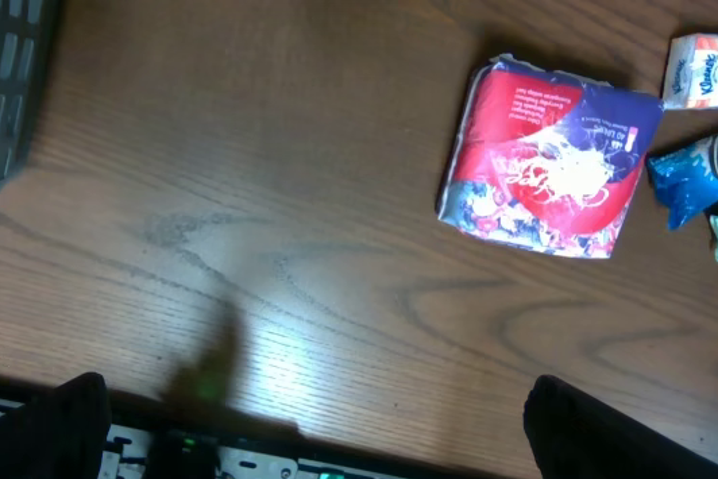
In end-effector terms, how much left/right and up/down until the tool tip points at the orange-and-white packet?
28.8cm to the right, 3.6cm up
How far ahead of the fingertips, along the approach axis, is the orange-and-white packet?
27.1cm
